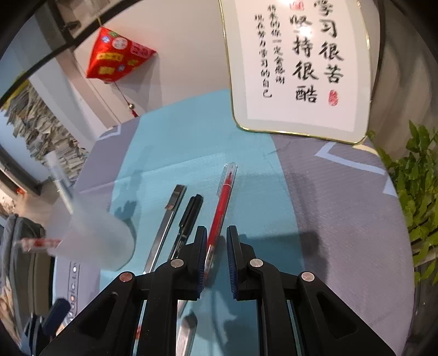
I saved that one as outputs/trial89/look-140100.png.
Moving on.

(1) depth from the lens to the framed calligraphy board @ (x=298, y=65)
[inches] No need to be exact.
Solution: about 6 in
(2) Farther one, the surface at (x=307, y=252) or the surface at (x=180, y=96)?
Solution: the surface at (x=180, y=96)
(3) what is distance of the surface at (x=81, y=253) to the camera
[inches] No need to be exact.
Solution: about 5 in
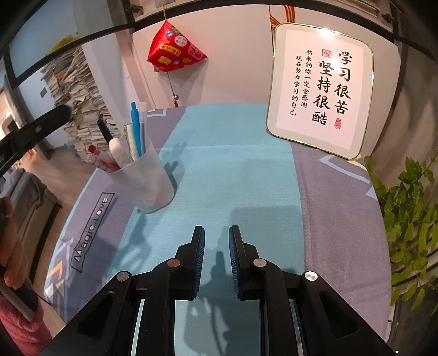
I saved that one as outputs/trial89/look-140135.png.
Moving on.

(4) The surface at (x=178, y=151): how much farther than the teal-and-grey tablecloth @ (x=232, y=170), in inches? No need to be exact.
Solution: about 2 in
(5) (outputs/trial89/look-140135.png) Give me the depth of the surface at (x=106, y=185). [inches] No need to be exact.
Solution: about 11 in
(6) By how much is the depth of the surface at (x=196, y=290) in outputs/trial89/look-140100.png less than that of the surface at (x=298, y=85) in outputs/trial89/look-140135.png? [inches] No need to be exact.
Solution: 7 in
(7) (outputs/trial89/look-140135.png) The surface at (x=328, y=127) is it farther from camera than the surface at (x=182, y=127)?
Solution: no
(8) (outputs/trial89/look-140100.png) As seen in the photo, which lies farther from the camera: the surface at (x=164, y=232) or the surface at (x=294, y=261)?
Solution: the surface at (x=164, y=232)
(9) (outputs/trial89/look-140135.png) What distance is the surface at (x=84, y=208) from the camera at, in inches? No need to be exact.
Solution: about 10 in
